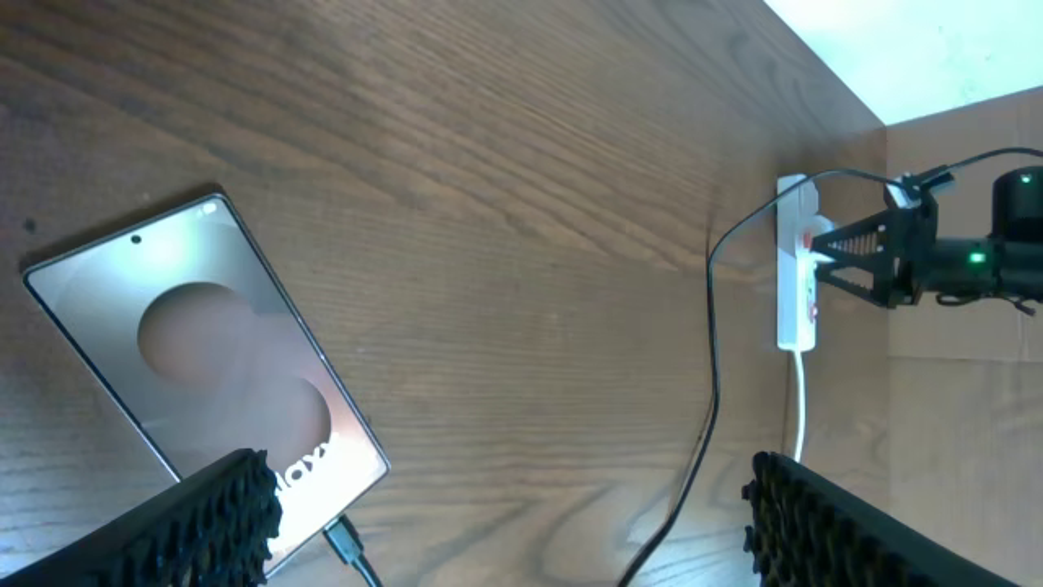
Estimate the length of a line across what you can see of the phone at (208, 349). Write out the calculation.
True size ≈ 16.1 cm
Endpoints: (119, 232), (336, 516)
Size in pixels = √((336 - 119)² + (516 - 232)²) = 357 px
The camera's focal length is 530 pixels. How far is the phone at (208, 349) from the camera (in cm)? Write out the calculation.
Depth = focal length × true size / size in pixels = 530 × 16.1 / 357 = 23.9 cm
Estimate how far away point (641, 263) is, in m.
0.452
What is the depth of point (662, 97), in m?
0.483
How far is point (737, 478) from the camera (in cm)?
54.9
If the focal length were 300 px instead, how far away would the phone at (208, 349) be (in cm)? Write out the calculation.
Depth = focal length × true size / size in pixels = 300 × 16.1 / 357 = 13.5 cm
